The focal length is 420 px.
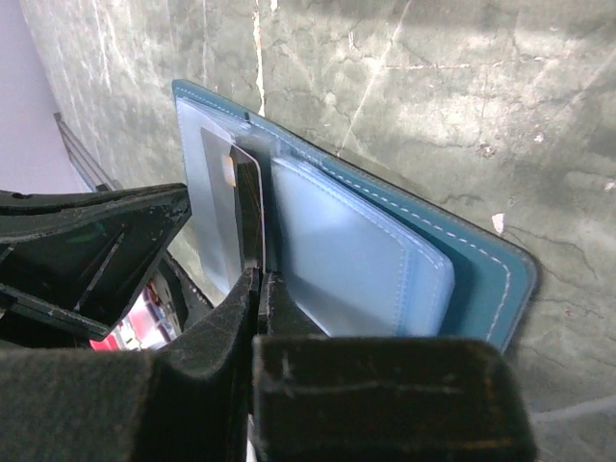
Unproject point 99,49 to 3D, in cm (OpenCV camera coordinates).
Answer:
(-13.8, -12.0, 26.6)

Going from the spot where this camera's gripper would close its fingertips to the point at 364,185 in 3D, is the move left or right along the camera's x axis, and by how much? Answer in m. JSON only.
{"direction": "right", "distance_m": 0.030}

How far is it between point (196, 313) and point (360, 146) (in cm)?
25.4

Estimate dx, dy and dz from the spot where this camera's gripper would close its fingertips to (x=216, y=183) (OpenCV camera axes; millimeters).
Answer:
(-24, -38, 26)

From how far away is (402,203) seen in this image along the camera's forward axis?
0.101 metres

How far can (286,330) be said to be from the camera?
3.50 inches

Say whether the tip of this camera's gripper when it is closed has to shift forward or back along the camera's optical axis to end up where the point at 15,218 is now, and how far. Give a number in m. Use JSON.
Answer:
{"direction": "forward", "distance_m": 0.023}

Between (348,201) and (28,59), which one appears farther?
(28,59)

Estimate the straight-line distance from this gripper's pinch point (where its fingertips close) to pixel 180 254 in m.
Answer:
0.174

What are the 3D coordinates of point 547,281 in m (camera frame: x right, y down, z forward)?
(0.046, 0.010, 0.082)

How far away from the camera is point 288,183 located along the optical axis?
13.1cm

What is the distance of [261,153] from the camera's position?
5.47 inches

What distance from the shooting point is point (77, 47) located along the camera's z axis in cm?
31.3

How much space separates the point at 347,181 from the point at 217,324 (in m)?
0.051

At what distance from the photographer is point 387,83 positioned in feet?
0.307

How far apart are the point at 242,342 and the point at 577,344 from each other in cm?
6.5

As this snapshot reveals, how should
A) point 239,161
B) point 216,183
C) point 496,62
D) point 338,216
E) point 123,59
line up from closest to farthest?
point 496,62 → point 338,216 → point 239,161 → point 216,183 → point 123,59

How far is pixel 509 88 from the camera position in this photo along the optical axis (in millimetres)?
74

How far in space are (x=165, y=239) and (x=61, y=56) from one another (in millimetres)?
287

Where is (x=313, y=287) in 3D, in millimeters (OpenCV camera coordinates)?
(2, 19, 143)

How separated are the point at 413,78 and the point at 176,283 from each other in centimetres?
28.3

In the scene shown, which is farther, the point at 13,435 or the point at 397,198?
the point at 397,198

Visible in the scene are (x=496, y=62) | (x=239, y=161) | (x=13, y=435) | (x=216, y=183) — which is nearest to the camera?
(x=13, y=435)

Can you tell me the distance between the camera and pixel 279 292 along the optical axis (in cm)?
11.7

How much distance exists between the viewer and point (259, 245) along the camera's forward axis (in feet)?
0.494

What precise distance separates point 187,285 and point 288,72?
234 mm

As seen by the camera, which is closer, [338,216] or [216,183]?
[338,216]
